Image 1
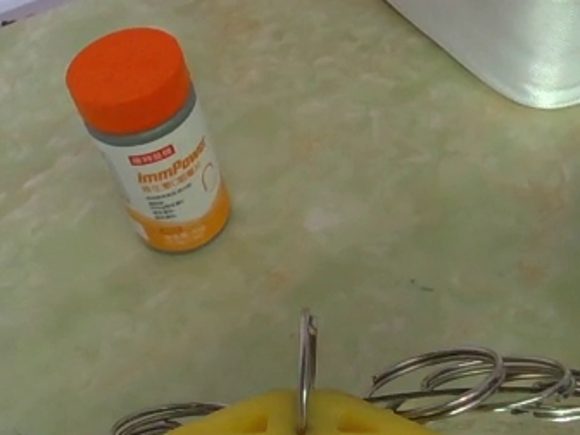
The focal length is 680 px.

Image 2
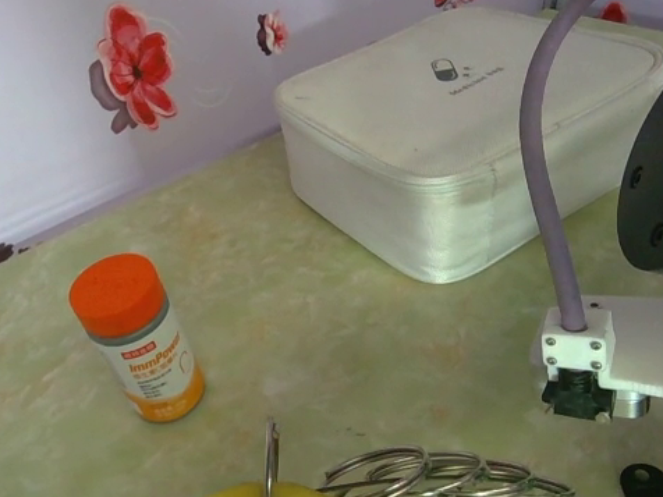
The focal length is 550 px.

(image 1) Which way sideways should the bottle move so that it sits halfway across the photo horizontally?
Right

